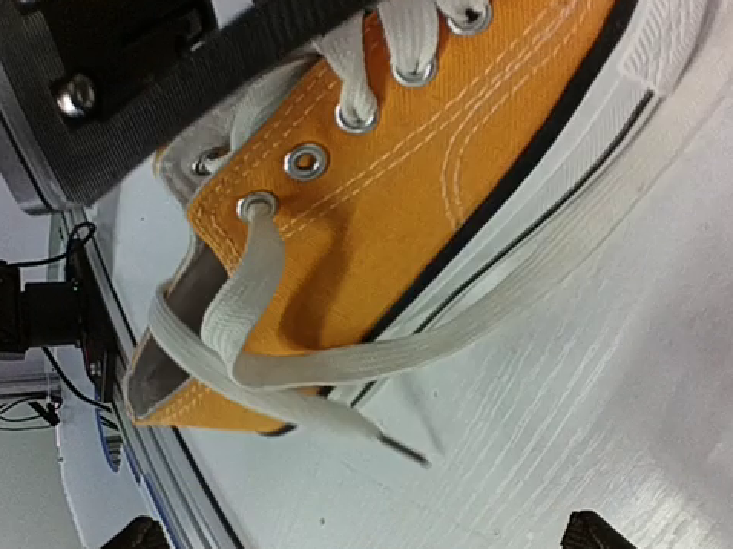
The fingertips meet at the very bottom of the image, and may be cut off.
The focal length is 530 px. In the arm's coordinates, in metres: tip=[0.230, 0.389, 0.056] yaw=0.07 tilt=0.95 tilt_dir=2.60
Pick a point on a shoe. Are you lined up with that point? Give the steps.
Shoe: at (382, 197)
Where the gripper would land if lowered vertically: (536, 469)
Offset right in the picture ≈ -0.024 m
Offset up in the picture ≈ 0.073 m
Picture right, in the arm's axes = (cos(yaw), sin(yaw)) = (cos(0.07), sin(0.07)) = (0.998, 0.070)
Picture up, in the arm's axes = (-sin(yaw), cos(yaw)) = (-0.070, 0.998)
Move = offset right × picture right + offset up × picture up = -0.024 × (0.998, 0.070) + 0.073 × (-0.070, 0.998) = (-0.029, 0.071) m
New position = tip + move = (0.230, 0.389) + (-0.029, 0.071) = (0.201, 0.460) m
Length of the move = √((-0.029)² + 0.071²) = 0.077 m
Lined up (within 0.02 m)? 0.077 ≥ 0.02, so no
